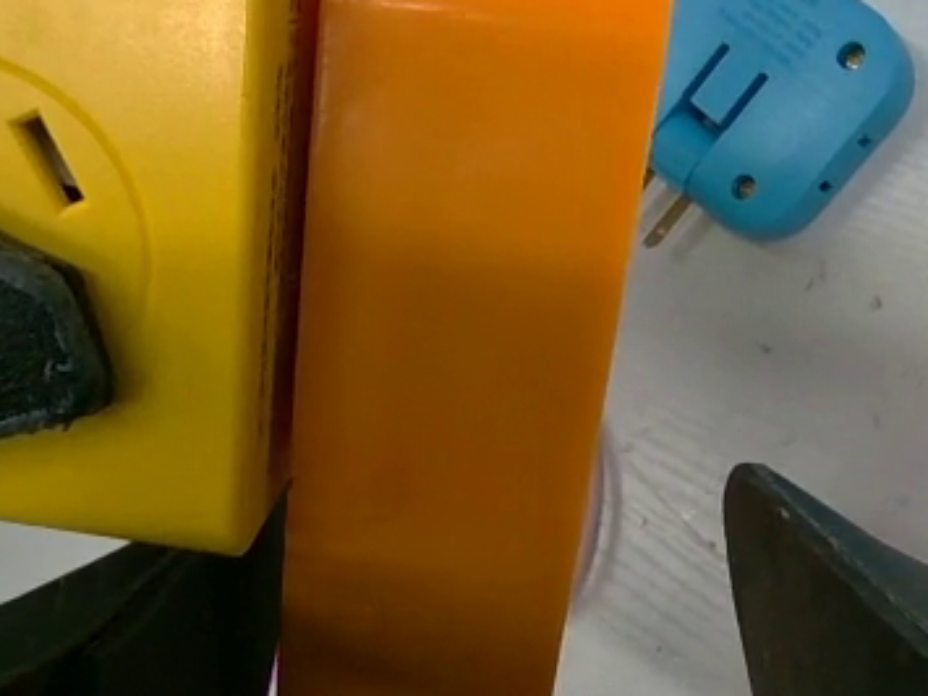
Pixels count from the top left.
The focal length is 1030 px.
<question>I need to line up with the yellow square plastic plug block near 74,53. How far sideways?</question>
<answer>3.3 centimeters to the left</answer>
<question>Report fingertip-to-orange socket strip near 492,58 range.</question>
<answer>7.8 centimeters</answer>
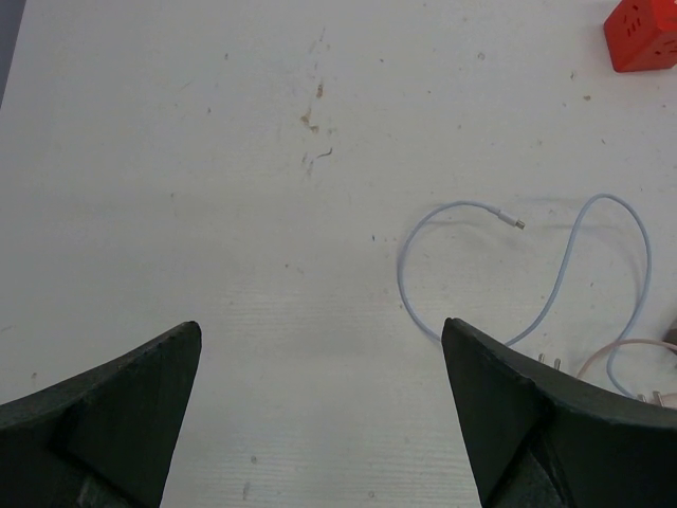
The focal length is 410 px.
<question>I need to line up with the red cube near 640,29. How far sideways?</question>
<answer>27.0 centimeters to the right</answer>
